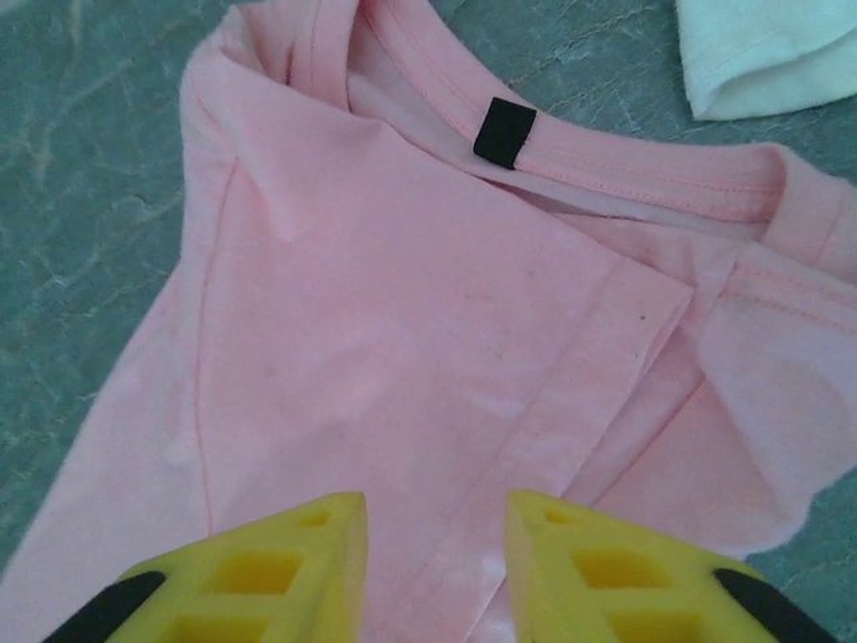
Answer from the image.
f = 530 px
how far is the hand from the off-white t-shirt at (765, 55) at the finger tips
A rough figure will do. Close to 6 in.
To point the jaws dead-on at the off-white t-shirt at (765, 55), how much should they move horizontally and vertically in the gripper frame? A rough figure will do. It's 4 in to the right and 3 in up.
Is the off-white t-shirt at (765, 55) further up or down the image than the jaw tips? In the image, the off-white t-shirt at (765, 55) appears further up.
